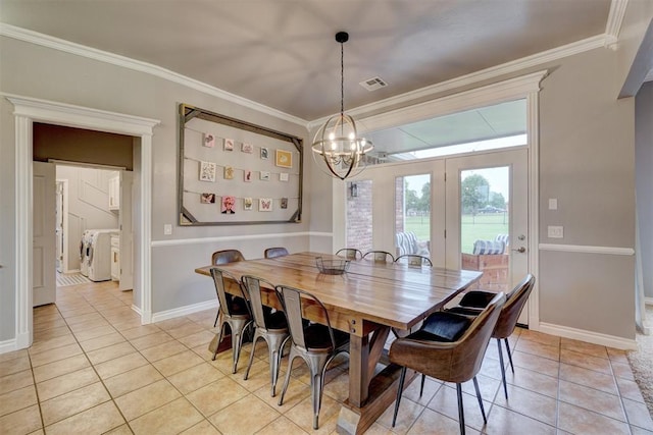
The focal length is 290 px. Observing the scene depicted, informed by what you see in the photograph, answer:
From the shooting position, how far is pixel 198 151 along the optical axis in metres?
3.79

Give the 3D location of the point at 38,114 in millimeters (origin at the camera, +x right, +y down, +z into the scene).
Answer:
(-2710, -969, 2715)

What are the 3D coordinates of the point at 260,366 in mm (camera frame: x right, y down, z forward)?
(-552, 1250, 2424)

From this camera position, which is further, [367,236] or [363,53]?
[367,236]

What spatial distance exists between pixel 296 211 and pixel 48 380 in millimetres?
3591

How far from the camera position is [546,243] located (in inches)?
121

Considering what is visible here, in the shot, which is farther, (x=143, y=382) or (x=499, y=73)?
(x=499, y=73)

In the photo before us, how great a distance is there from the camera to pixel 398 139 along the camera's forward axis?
4379 mm

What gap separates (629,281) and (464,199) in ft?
5.43

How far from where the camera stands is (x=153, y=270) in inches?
135

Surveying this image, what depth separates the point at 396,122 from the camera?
13.8ft

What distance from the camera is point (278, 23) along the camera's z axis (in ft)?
8.48

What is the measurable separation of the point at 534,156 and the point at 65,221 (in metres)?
8.40

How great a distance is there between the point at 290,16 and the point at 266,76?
1.16 metres

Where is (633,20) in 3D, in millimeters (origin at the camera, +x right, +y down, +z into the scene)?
(2211, -1420, 2082)

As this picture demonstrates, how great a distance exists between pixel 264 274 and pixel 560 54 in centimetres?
367

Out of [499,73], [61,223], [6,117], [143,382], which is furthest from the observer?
[61,223]

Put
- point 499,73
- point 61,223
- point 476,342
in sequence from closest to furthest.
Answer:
point 476,342
point 499,73
point 61,223

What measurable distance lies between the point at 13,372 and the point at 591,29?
575 centimetres

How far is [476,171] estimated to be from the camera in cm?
354

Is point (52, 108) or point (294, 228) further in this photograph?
point (294, 228)

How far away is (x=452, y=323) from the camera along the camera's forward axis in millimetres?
2047

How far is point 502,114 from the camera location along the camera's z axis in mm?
3514
